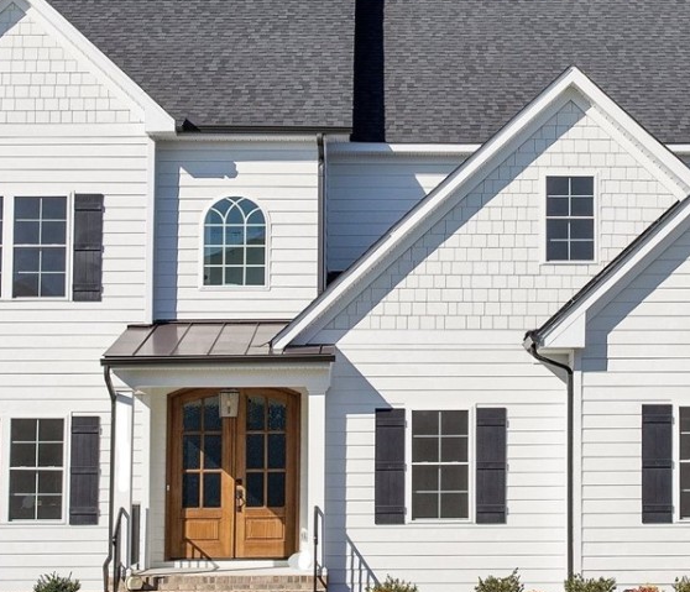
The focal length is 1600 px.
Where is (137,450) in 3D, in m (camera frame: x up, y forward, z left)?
(-1.98, 20.52, 2.65)

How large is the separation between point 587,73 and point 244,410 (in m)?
7.29

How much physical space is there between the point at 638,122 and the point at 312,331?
518 cm

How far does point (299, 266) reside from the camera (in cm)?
2130

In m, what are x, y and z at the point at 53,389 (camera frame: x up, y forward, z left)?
(-1.21, 20.72, 3.77)

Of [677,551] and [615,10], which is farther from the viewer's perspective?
[615,10]

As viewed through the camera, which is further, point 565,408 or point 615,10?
point 615,10

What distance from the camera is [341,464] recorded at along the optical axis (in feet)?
64.4

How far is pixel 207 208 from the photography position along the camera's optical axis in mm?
21306

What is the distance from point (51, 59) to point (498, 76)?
259 inches

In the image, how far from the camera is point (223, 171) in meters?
21.4

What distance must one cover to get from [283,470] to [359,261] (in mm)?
3344

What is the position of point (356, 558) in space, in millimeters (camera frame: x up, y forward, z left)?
(-3197, 19562, -144)

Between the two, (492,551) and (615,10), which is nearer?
(492,551)

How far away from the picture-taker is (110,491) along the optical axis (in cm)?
2043

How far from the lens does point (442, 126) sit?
22.4 m

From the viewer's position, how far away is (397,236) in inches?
768

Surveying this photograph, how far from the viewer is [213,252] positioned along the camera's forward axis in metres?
21.3

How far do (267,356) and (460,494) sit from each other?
293 cm

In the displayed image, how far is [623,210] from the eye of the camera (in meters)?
20.5

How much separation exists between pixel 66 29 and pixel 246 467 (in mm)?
6261
